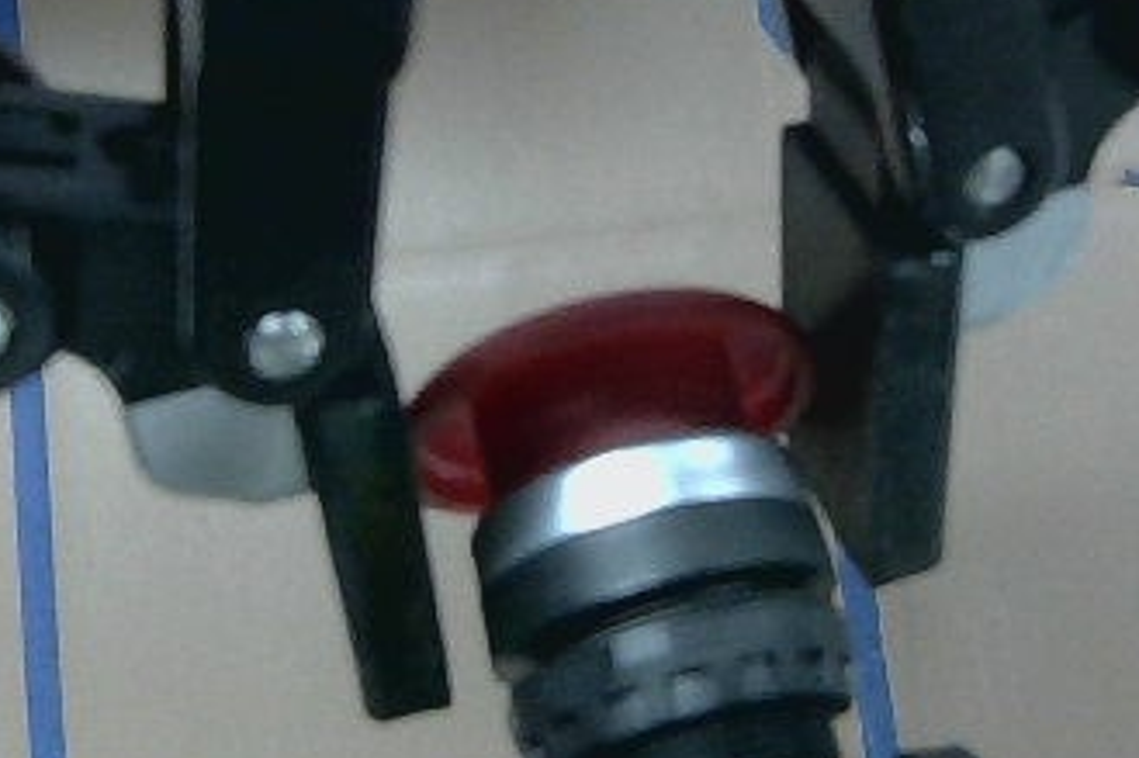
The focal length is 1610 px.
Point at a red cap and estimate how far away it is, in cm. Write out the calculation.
Position in the image: (576, 382)
Opposite edges: (584, 302), (622, 446)
Span in pixels = sqrt((622 - 584)^2 + (446 - 302)^2) = 149 px
Physical span ≈ 1.2 cm
Depth = focal length * physical span / span in pixels = 1610 * 1.2 / 149 = 13.0 cm
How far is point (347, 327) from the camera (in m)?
0.109
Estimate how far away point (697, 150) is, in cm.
49.8
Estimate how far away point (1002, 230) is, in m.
0.122
